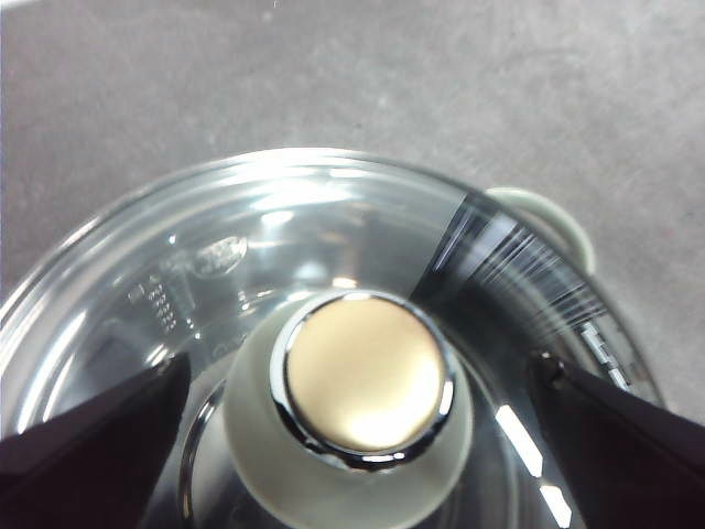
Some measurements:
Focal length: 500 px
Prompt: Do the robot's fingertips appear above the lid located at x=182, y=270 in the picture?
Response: no

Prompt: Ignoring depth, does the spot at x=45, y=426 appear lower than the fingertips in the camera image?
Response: yes

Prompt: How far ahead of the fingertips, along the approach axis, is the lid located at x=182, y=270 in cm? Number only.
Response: 8.1

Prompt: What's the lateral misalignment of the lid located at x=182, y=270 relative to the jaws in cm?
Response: 7.5 to the left

